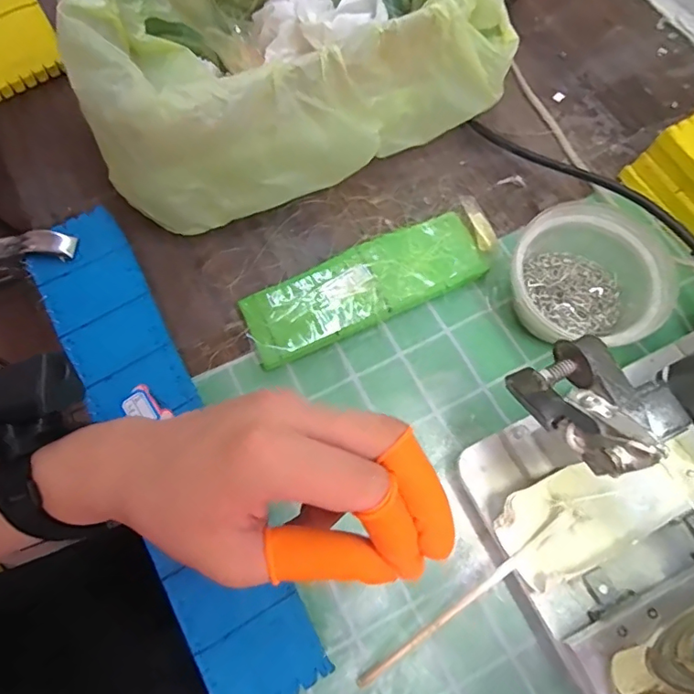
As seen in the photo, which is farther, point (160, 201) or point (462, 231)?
point (462, 231)

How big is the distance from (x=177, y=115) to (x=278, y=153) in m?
0.074

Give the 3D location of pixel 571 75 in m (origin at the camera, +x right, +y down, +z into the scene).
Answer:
(0.194, -0.237, 0.472)

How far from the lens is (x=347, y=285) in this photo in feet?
1.246

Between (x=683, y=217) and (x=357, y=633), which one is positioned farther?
(x=683, y=217)

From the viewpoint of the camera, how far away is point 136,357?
34.0cm

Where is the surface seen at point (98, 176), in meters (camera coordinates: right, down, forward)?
(-0.203, -0.140, 0.404)

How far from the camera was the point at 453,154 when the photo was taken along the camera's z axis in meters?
0.434

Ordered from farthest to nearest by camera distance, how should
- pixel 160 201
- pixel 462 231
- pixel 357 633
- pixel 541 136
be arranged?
pixel 541 136
pixel 462 231
pixel 160 201
pixel 357 633

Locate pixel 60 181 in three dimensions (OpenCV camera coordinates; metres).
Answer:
(-0.241, -0.140, 0.415)

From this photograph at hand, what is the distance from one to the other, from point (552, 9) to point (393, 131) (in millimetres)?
235

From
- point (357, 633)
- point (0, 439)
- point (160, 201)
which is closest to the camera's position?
point (0, 439)

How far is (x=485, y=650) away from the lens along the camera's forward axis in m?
0.323

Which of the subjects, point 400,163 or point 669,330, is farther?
point 400,163

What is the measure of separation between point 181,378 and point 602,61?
1.475 feet

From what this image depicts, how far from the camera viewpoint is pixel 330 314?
374 mm

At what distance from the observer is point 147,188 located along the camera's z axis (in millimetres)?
351

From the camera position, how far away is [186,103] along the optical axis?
0.306 m

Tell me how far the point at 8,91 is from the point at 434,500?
48.3 centimetres

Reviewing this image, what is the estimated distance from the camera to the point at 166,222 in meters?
0.382

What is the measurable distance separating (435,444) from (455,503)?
38 mm

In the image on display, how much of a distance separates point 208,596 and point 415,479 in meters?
0.165

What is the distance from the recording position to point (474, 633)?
12.77 inches
